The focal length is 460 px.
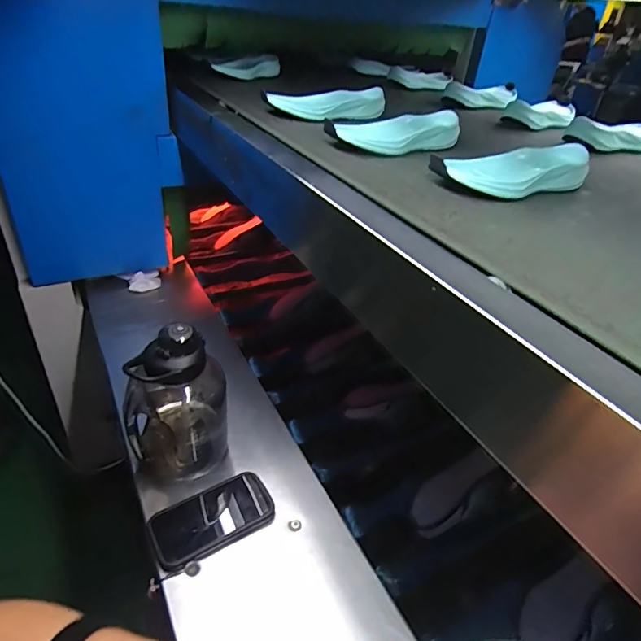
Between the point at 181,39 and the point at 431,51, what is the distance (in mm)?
678

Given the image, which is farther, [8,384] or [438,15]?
[8,384]

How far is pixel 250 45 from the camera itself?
1022 mm

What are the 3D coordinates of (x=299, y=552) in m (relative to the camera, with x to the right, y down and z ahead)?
(-0.027, 0.298, 0.595)

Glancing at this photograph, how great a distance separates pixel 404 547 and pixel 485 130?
0.733 m

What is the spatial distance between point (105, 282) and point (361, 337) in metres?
0.593

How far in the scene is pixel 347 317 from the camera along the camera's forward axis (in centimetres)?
102.6

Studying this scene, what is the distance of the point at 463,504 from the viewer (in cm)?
67.9

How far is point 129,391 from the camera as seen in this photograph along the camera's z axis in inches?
24.01

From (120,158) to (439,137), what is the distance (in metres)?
0.678

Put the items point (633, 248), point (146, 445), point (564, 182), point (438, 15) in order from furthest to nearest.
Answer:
1. point (438, 15)
2. point (146, 445)
3. point (564, 182)
4. point (633, 248)

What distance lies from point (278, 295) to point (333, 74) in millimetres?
603

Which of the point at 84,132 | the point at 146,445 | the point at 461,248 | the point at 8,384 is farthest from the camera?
the point at 8,384

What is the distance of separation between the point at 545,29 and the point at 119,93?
3.657 ft

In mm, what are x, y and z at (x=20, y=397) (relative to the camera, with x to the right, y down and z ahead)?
(-940, 241, 1455)

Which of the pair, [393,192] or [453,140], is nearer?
[393,192]

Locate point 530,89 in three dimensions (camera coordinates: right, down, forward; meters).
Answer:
(0.623, -0.684, 1.376)

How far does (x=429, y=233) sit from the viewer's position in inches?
16.63

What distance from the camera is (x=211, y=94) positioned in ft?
3.438

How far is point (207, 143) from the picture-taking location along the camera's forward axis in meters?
0.774

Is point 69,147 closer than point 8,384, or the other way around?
point 69,147

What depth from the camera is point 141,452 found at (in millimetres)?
655

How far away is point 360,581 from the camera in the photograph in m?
0.566
